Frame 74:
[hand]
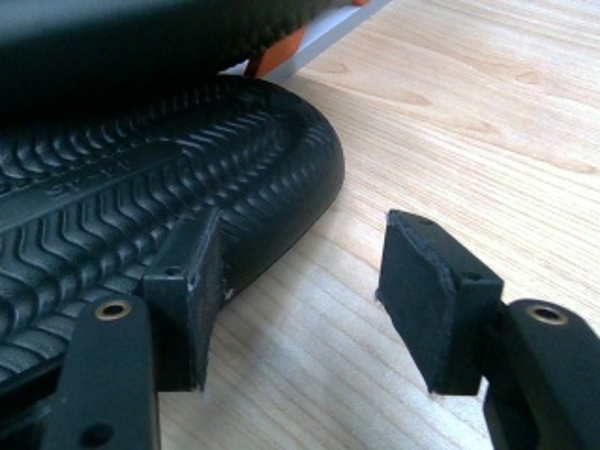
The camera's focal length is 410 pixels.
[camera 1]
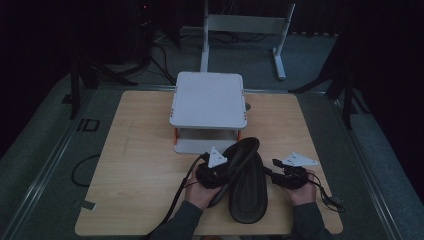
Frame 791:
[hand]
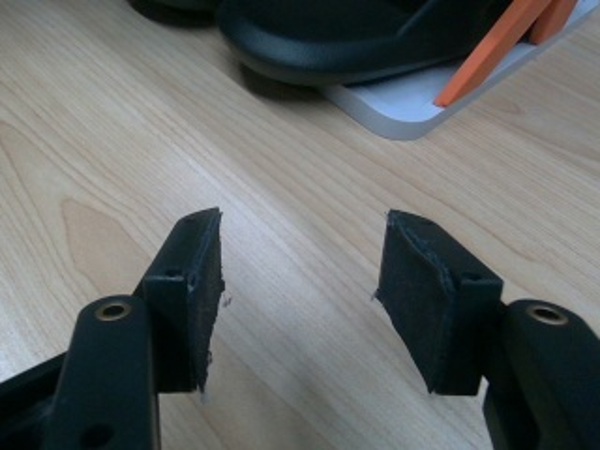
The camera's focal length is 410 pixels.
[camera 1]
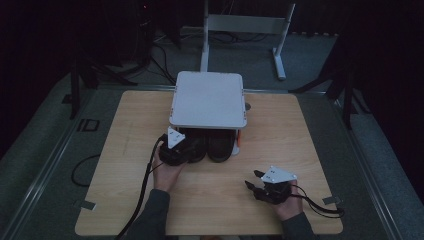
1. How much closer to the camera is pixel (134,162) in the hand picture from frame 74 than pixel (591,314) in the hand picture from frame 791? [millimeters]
48
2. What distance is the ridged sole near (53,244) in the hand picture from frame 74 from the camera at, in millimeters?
87
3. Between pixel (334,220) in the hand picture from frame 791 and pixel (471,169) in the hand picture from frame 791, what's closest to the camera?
pixel (334,220) in the hand picture from frame 791
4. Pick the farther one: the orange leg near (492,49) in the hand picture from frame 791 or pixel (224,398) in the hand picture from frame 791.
orange leg near (492,49) in the hand picture from frame 791
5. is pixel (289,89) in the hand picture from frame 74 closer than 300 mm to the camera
Yes
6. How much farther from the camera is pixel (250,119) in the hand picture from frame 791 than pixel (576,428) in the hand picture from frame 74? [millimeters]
151
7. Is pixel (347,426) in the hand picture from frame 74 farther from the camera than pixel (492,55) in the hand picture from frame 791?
No
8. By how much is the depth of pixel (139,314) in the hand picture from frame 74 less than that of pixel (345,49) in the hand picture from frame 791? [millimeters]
122
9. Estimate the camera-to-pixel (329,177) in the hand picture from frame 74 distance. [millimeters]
163
